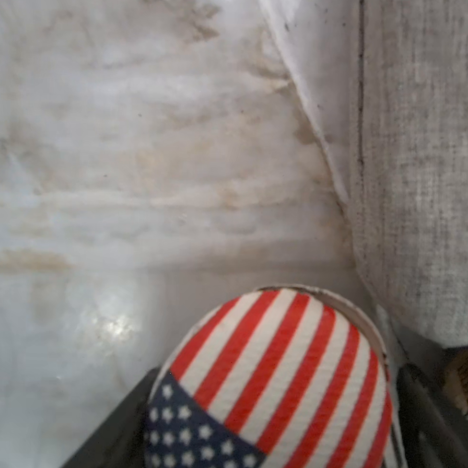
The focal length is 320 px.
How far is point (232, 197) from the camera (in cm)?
9.5
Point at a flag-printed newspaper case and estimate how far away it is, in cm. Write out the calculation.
Pixel: (269, 399)
Edges: (157, 382), (387, 382)
Apparent size = 387 - 157 = 230 px
Physical size ≈ 5.0 cm
Depth = focal length · physical size / apparent size = 320 · 5.0 / 230 = 7.0 cm
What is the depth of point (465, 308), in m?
0.07
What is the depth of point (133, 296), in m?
0.09
